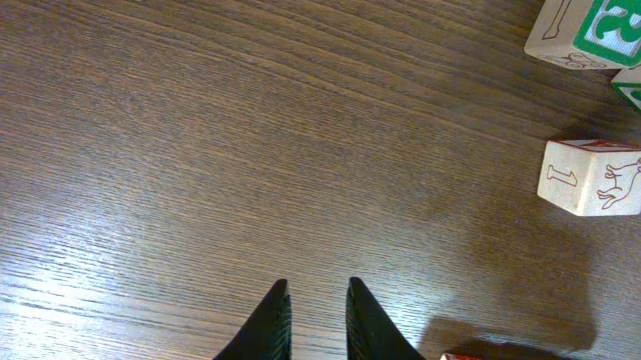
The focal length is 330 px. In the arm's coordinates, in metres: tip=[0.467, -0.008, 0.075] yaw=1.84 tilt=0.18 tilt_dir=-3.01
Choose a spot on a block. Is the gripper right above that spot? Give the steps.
Block: at (591, 170)
Spot straight below the gripper: (316, 200)
Offset right in the image ~ 0.121 m
Offset up in the image ~ 0.025 m
Image right, in the arm's axes = (cos(yaw), sin(yaw)) = (cos(1.84), sin(1.84)) = (-0.266, 0.964)
Image up, in the arm's axes = (-sin(yaw), cos(yaw)) = (-0.964, -0.266)
Move = offset right * image right + offset up * image up = 0.121 * (-0.266, 0.964) + 0.025 * (-0.964, -0.266) = (-0.056, 0.110) m
Goal = tip + move = (0.467, -0.008) + (-0.056, 0.110) = (0.411, 0.102) m
Distance to move = sqrt((-0.056)**2 + 0.110**2) = 0.123 m
Lined up (within 0.02 m)? 0.123 >= 0.02, so no
